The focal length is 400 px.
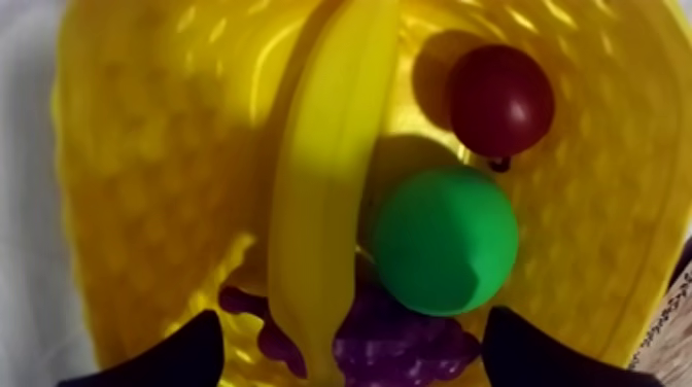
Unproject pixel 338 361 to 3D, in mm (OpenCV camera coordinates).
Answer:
(-3, 67, 152)

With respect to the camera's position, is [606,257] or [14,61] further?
[14,61]

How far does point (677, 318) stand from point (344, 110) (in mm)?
355

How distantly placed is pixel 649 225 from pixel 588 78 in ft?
0.20

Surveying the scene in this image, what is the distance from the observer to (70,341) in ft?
0.76

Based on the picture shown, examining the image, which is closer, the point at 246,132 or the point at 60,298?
the point at 246,132

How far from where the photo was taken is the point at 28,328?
22.8 cm

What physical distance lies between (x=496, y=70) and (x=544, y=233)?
0.08m

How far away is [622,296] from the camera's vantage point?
0.12 m

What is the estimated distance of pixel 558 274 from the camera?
0.514ft

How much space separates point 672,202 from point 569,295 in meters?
0.06

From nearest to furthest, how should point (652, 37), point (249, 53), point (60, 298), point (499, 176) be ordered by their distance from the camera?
1. point (652, 37)
2. point (249, 53)
3. point (499, 176)
4. point (60, 298)

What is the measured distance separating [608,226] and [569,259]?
0.083ft

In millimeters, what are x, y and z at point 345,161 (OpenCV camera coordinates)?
(0, -13, 139)

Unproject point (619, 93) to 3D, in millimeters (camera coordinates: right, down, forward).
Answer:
(98, -37, 114)

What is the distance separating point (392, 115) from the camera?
0.560 ft

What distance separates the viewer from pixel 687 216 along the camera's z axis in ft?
0.32

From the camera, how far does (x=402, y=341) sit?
15.1 centimetres

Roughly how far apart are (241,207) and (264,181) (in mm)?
16

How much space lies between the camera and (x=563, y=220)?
15.5 cm

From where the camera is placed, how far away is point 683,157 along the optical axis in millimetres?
97

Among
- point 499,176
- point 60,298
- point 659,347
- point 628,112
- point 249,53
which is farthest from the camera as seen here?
point 659,347

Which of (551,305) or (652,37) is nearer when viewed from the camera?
(652,37)
